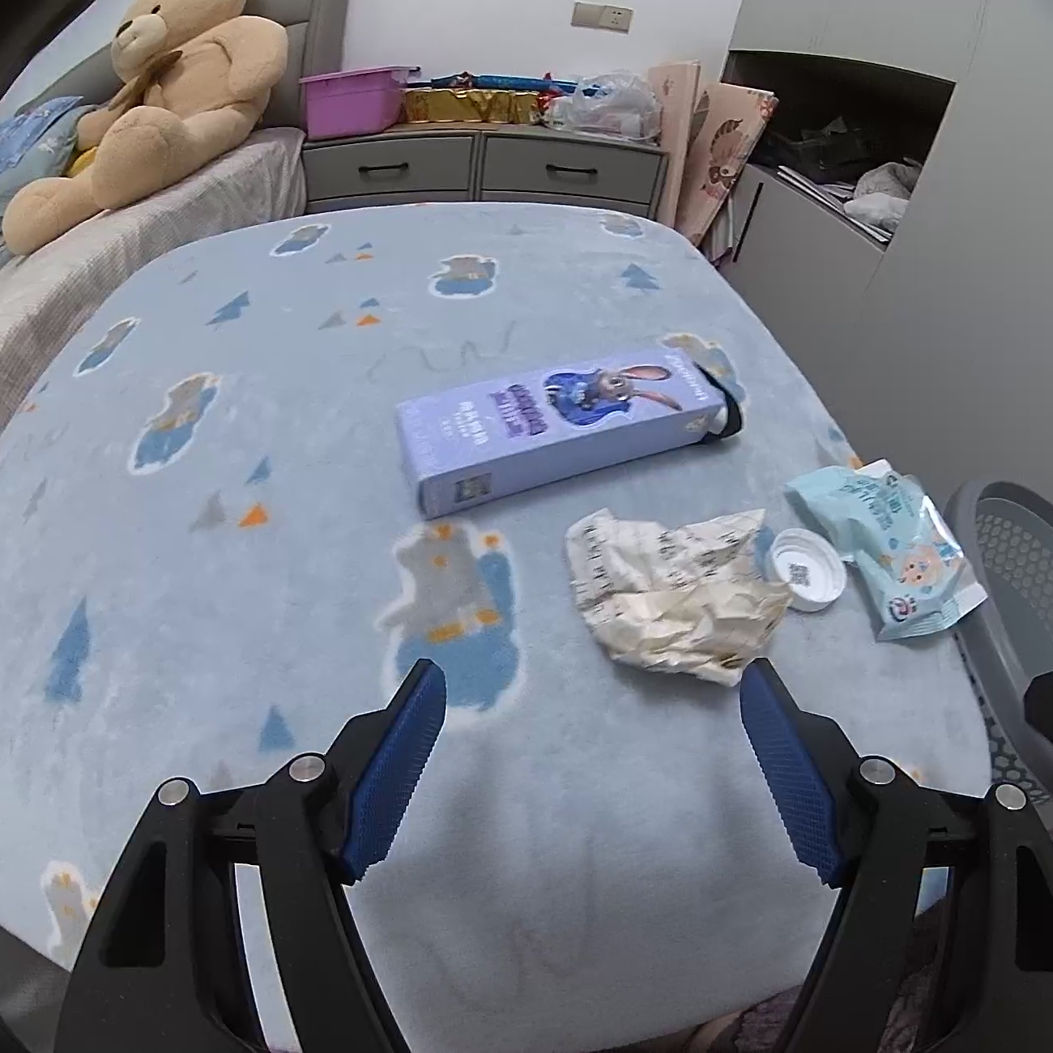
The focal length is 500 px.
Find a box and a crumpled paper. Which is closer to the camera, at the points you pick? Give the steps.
Box: at (558, 426), depth ~ 20.5 cm
Crumpled paper: at (675, 596), depth ~ 16.0 cm
Compare the depths: 16.0 < 20.5
Answer: crumpled paper
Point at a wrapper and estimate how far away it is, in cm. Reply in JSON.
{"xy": [886, 547], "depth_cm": 20.9}
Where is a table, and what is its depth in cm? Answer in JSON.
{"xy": [185, 649], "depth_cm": 14.9}
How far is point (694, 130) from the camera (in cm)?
108.4
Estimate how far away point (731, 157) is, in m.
0.977
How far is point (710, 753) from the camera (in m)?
0.168
